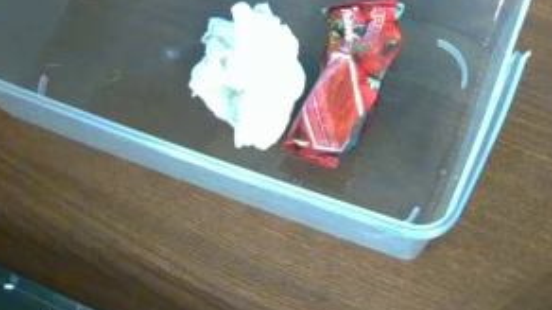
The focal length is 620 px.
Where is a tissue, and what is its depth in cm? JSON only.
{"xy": [246, 78], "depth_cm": 37.3}
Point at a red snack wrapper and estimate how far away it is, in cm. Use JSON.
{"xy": [363, 21], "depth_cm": 39.4}
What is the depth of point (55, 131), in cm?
40.7
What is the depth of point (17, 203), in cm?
39.8
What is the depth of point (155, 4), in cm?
43.4
